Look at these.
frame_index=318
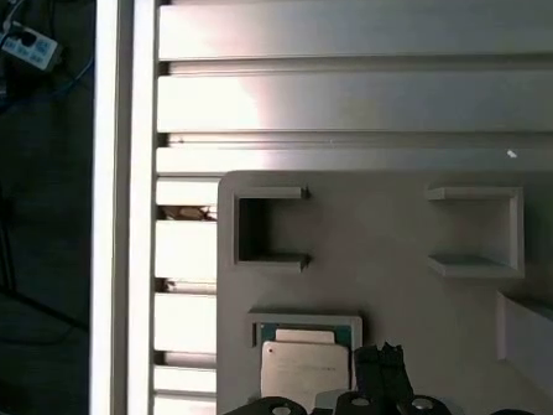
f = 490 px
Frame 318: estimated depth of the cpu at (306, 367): 24 cm.
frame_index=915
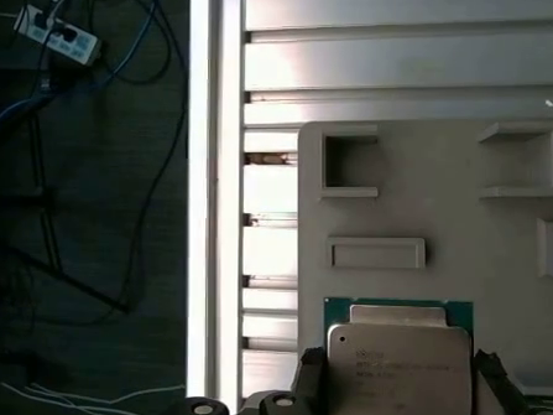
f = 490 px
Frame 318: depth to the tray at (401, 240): 25 cm.
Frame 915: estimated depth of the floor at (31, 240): 122 cm.
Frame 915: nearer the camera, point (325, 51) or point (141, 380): Point (325, 51).
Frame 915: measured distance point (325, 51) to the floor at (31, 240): 113 cm.
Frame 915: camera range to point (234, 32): 32 cm.
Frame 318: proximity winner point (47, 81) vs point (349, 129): Point (349, 129).
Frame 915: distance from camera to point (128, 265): 120 cm.
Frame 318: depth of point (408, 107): 25 cm.
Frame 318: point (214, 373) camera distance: 27 cm.
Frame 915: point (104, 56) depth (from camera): 120 cm.
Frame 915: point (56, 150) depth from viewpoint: 122 cm.
